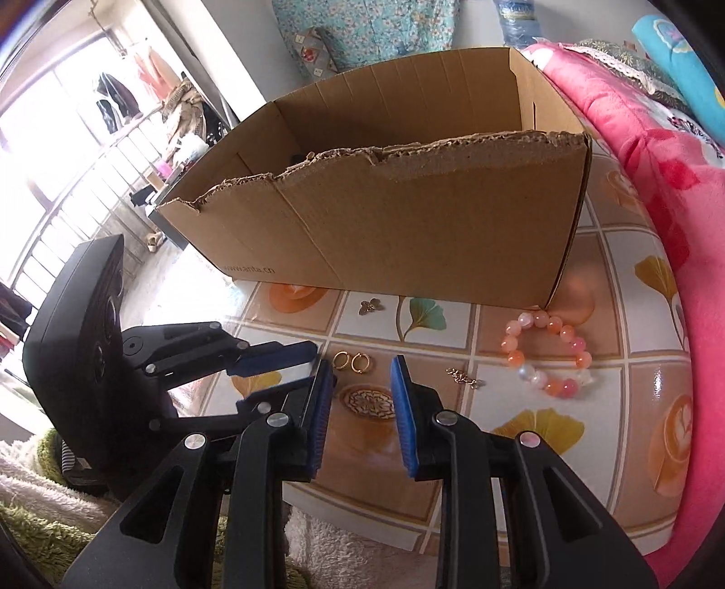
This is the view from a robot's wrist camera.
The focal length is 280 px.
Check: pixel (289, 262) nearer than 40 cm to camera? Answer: Yes.
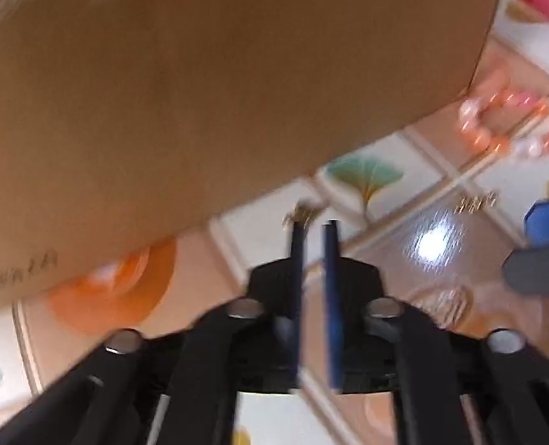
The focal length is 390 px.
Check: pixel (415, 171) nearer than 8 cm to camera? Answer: No.
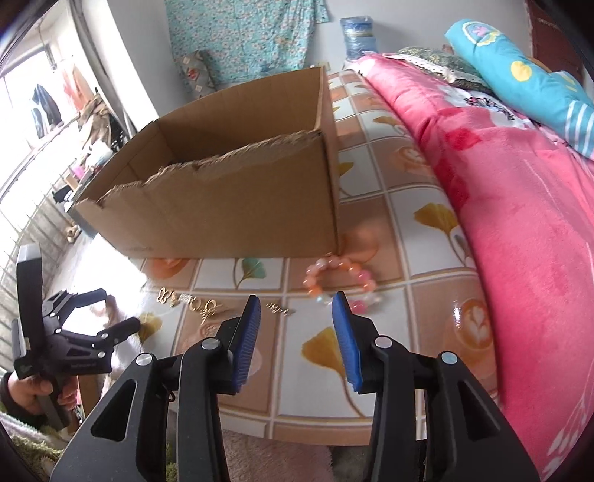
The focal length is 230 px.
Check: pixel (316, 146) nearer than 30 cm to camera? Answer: Yes.
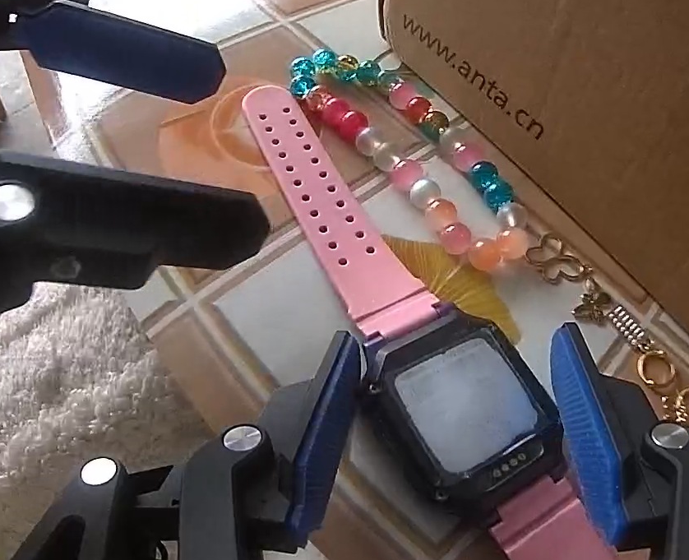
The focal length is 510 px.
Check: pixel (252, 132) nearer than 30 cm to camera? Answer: Yes.
